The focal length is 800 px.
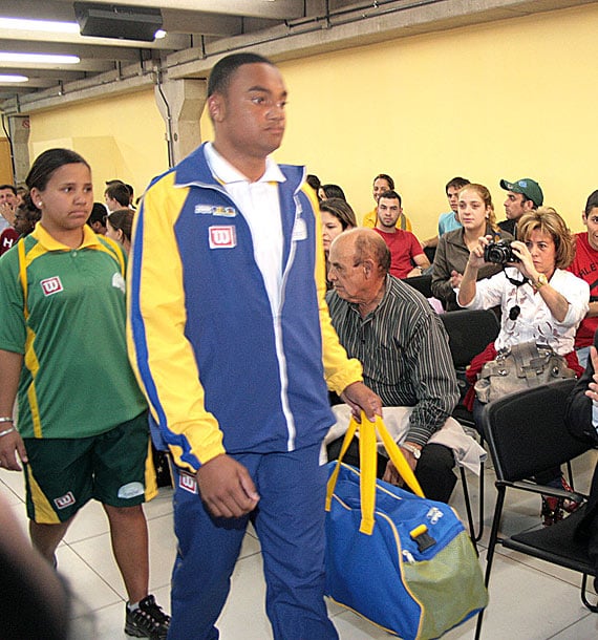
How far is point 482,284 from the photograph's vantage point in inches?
140

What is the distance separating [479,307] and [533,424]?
1238 millimetres

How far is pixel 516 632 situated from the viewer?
2492mm

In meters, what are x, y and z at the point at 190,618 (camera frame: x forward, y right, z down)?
(1.87, -0.25, 0.70)

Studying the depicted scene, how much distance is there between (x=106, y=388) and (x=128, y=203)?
12.8 ft

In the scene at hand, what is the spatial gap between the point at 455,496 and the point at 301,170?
2.09 metres

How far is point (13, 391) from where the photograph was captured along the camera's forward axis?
232 centimetres

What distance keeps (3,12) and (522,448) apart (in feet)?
22.8

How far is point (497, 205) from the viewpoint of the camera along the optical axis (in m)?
6.98

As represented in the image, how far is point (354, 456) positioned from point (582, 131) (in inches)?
175

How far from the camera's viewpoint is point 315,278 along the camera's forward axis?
190cm

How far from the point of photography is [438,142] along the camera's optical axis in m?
7.45

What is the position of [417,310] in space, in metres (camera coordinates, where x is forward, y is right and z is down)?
(2.74, 0.40, -0.03)

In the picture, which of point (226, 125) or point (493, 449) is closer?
point (226, 125)

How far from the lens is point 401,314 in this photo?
8.99 ft

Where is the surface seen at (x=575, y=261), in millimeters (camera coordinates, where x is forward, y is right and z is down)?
(4273, 1476, -311)

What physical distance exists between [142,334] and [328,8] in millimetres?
6868

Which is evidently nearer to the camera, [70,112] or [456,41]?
[456,41]

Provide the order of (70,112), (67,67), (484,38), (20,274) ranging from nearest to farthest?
(20,274)
(484,38)
(67,67)
(70,112)

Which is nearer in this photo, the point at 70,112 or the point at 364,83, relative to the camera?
the point at 364,83

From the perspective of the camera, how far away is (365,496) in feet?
6.66

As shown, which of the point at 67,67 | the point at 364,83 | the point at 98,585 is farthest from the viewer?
the point at 67,67

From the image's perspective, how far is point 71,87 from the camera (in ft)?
42.5
